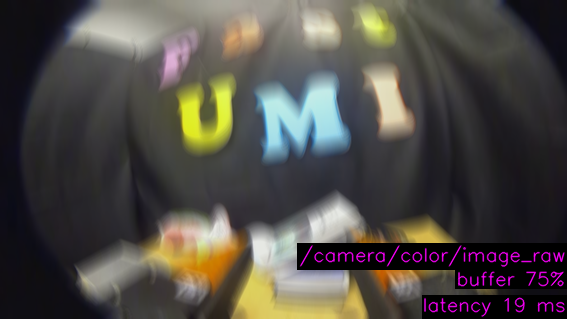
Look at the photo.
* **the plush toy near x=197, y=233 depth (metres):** 0.618
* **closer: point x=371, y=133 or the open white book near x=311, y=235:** open white book near x=311, y=235
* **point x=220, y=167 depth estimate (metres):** 0.825
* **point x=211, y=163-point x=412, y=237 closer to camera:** point x=412, y=237
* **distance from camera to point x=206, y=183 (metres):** 0.834
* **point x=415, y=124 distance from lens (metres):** 0.683
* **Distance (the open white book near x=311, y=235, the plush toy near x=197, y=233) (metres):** 0.480
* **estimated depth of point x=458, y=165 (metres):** 0.605
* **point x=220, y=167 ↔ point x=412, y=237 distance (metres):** 0.836
